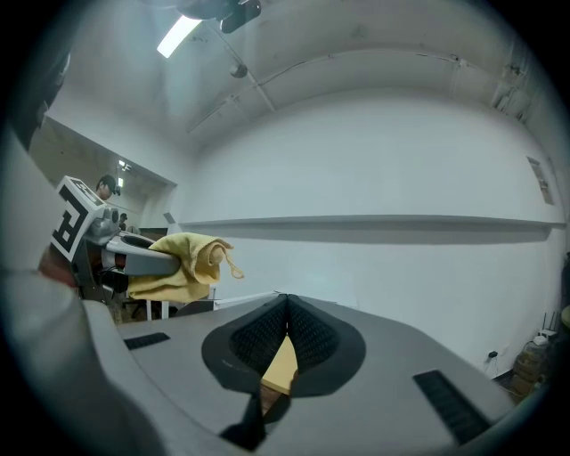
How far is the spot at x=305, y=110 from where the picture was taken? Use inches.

About 50.6 inches from the camera.

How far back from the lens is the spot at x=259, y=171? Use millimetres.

It's about 1256 millimetres away.

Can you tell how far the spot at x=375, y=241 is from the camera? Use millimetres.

825 millimetres.

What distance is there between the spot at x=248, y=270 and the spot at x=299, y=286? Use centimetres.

50.3 centimetres

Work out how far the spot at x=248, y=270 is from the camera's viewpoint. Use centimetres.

That's 118.7 centimetres.

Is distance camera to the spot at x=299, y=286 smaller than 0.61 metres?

No.

